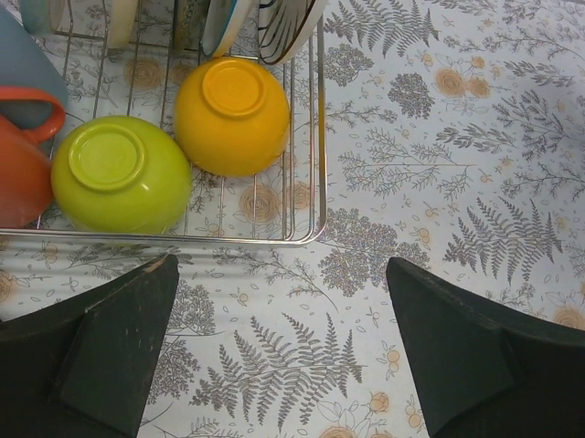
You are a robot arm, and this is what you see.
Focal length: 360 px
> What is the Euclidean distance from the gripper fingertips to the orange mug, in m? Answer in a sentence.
That's about 0.218 m.
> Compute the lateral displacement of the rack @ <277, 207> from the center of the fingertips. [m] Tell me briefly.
Just about 0.008 m to the left.
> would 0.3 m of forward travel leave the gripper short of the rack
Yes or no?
no
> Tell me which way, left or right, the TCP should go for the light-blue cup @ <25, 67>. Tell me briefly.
Hmm, left.
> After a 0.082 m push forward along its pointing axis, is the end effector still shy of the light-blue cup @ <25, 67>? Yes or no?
yes
